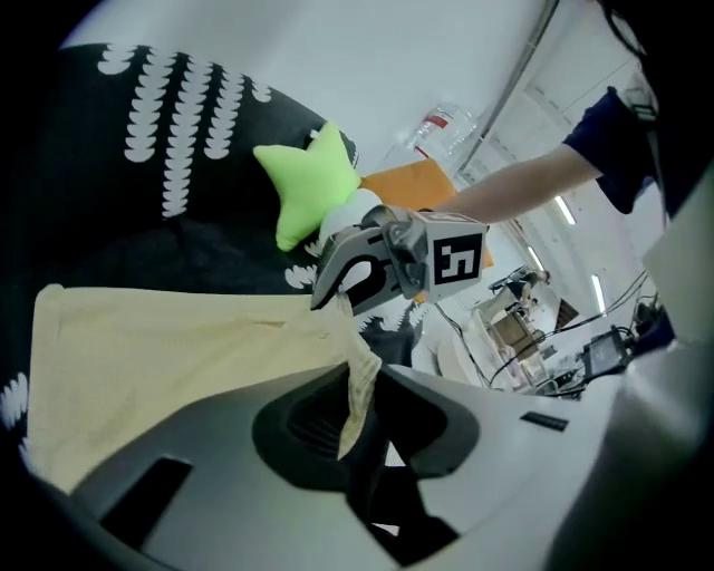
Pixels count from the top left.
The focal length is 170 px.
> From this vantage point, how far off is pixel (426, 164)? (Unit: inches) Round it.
22 in
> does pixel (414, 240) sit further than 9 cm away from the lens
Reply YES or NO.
YES
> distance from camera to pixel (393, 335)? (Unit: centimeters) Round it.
37 cm
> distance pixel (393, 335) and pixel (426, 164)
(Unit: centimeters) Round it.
65 cm
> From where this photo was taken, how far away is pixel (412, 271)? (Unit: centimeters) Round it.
18 cm
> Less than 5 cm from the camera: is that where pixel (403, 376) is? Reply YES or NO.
NO
